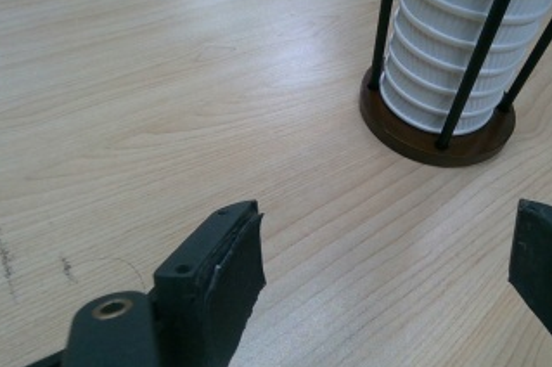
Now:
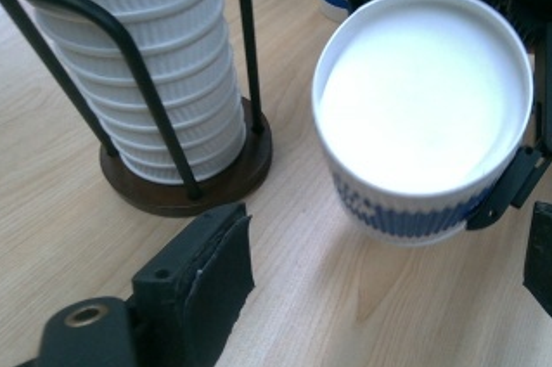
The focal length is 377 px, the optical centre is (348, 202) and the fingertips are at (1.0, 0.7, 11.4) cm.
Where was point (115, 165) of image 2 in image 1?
[371, 97]
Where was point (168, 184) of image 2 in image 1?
[420, 128]
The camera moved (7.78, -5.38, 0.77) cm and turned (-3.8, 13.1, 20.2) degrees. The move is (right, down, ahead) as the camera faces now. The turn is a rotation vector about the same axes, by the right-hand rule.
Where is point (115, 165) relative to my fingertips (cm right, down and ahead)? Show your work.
In image 1: (371, 97)
Lens distortion: small
Corrected for the turn = (371, 97) rotated by (3.8, -13.1, -20.2) degrees = (241, 81)
Shift in x = 241 - 115 = 126 px
Pixels from centre = 241 - 348 = -107 px
Depth = (focal length * move right - pixels from centre * move ahead) / shift = (377 * 7.78 - (-107) * 0.77) / 126 = (2933.06 - (-82.39)) / 126 = 3015.45 / 126 = 23.9 cm
Right of the camera ≈ -15.0 cm
Down from the camera ≈ -2.4 cm
From the fingertips = (right, down, depth) - fingertips = (-15.0, -2.4, 23.9) - (1.0, 0.7, 11.4) = (-16.0, -3.1, 12.5) cm
Between the fingers? no
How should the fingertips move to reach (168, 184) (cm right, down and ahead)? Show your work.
In image 1: (420, 128)
Lens distortion: small
Corrected for the turn = (420, 128) rotated by (3.8, -13.1, -20.2) degrees = (301, 97)
Shift in x = 301 - 168 = 133 px
Pixels from centre = 301 - 348 = -47 px
Depth = (focal length * move right - pixels from centre * move ahead) / shift = (377 * 7.78 - (-47) * 0.77) / 133 = (2933.06 - (-36.19)) / 133 = 2969.25 / 133 = 22.3 cm
Right of the camera = (x - centre x) * depth / focal length = (168 - 348) * 22.3 / 377 = -10.6 cm
Down from the camera = (y - centre y) * depth / focal length = (184 - 202) * 22.3 / 377 = -1.1 cm
From the fingertips = (right, down, depth) - fingertips = (-10.6, -1.1, 22.3) - (1.0, 0.7, 11.4) = (-11.6, -1.8, 10.9) cm
Between the fingers? no
